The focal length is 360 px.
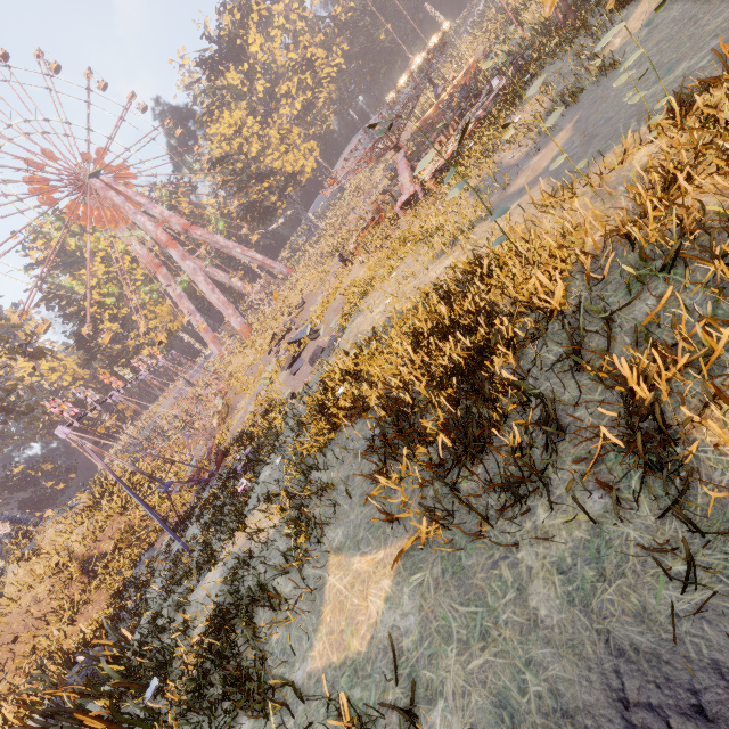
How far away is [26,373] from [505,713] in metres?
101

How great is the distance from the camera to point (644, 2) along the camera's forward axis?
29.8 feet

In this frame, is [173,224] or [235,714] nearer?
[235,714]

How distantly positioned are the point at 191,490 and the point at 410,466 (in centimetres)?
1887

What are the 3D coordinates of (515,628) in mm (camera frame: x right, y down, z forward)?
(1114, 1947, 2691)

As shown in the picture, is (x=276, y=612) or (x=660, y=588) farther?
(x=276, y=612)

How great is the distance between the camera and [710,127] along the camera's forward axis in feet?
14.0

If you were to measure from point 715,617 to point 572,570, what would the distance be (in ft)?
2.55

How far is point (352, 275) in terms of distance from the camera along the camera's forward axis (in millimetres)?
19906

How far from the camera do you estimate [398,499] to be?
173 inches

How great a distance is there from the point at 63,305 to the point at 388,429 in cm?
9318

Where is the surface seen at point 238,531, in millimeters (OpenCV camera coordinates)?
(-2645, 3507, 7660)

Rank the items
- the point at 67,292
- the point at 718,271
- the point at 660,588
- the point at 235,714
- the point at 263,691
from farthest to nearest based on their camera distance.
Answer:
1. the point at 67,292
2. the point at 235,714
3. the point at 263,691
4. the point at 718,271
5. the point at 660,588

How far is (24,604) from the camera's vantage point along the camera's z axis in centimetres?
1900

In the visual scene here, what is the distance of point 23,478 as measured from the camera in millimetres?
52812

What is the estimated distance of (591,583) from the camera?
8.25 feet

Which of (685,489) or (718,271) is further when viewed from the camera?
(718,271)

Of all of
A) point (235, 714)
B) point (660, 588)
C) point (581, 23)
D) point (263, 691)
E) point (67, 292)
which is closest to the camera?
point (660, 588)

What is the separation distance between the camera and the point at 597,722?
6.85 ft

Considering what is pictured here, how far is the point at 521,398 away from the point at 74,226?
88597 millimetres

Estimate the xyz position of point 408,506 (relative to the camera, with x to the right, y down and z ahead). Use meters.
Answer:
(0.52, 1.68, 4.31)

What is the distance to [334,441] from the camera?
691 centimetres

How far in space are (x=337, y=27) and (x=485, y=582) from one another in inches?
3796
